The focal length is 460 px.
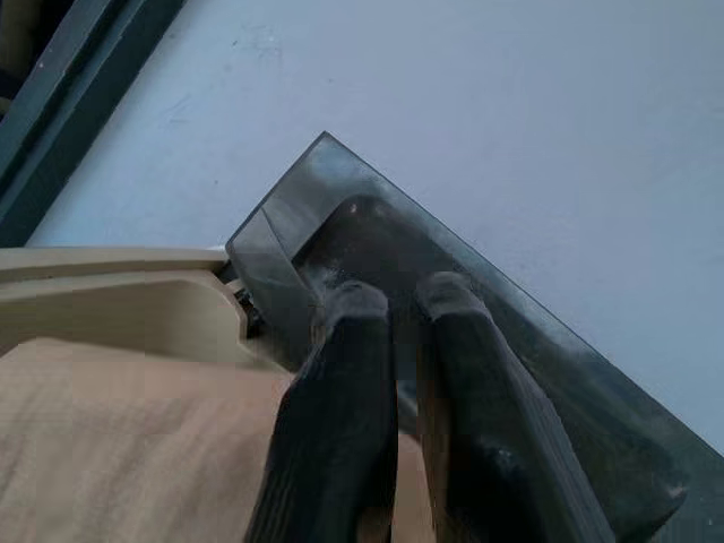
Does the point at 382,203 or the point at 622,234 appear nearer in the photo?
the point at 382,203

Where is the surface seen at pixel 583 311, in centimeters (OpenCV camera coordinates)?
(21.8, 4.8, 46.0)

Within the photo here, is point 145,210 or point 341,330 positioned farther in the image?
point 145,210

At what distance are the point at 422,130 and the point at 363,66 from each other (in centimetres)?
10.6

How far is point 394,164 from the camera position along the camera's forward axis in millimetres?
526

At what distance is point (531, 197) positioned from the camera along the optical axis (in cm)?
48.0

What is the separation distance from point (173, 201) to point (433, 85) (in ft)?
1.20

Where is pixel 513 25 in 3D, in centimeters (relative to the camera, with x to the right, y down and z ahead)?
(15.6, -25.1, 48.5)

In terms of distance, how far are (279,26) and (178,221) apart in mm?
280

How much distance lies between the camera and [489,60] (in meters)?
0.49

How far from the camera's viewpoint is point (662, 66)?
0.44 meters

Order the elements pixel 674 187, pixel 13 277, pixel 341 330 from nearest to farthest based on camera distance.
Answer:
pixel 341 330, pixel 13 277, pixel 674 187

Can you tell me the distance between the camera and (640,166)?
0.45 m

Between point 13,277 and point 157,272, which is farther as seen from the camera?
point 157,272

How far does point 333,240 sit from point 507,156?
239 millimetres

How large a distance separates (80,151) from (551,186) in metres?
0.62

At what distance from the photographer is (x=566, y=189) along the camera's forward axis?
1.528ft

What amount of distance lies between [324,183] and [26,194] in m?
0.52

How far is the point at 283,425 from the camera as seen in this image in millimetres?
60

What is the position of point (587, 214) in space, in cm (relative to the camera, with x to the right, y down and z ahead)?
(22.3, -4.9, 46.1)

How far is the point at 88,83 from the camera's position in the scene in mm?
593

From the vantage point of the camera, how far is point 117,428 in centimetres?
16.6

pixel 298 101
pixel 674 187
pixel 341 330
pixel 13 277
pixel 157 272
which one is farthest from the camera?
pixel 298 101
